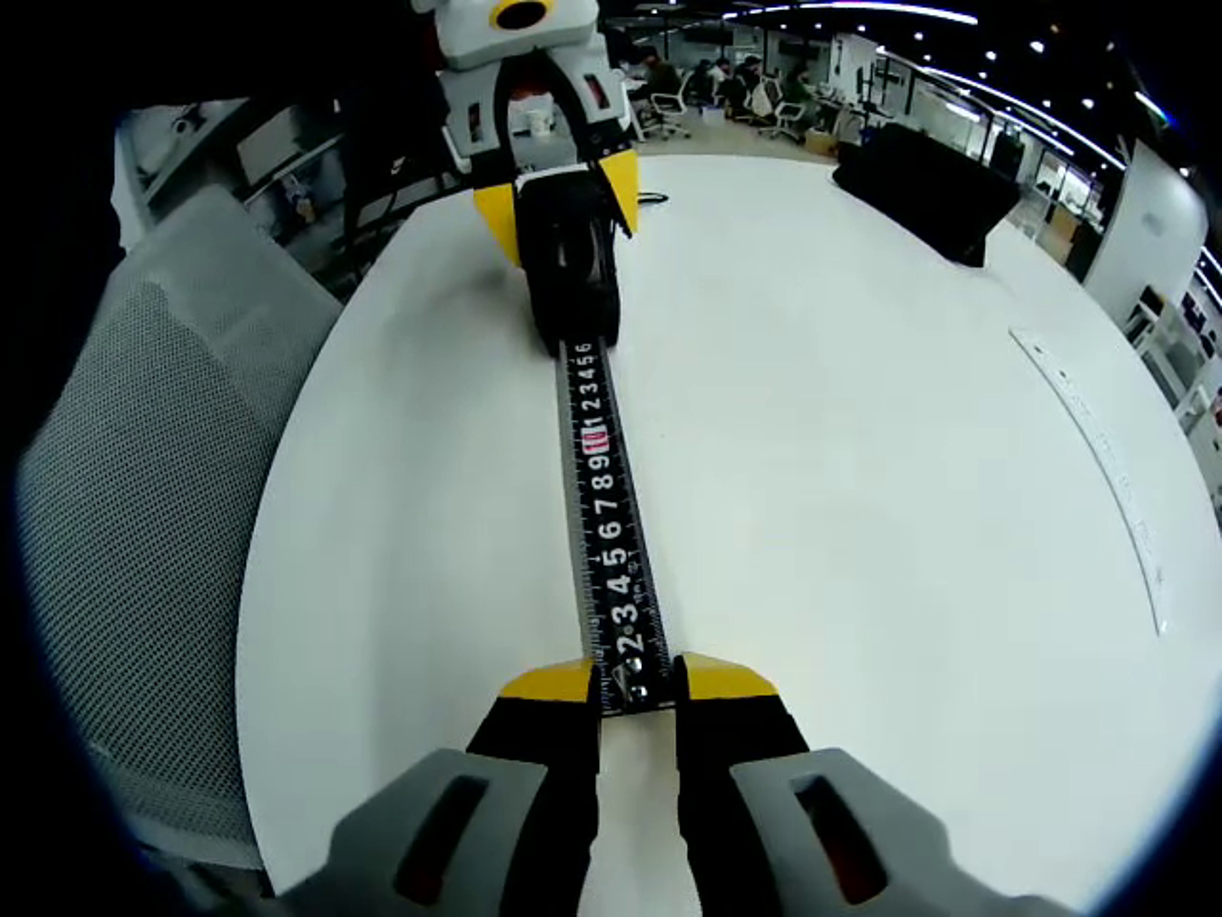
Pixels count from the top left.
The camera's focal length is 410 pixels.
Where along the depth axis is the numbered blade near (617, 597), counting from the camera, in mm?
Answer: 130 mm
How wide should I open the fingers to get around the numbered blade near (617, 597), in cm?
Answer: 2.4 cm
